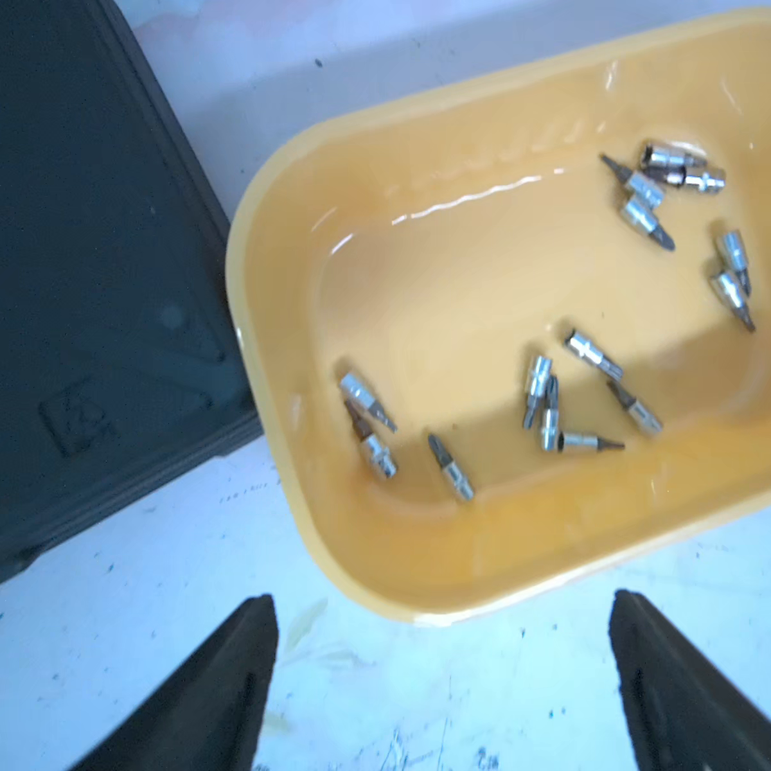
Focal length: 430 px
Question: Is the gap between the fingertips and the black tool case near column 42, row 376 smaller than 29 centimetres? Write 1 for yes and 0 for no.
Answer: 1

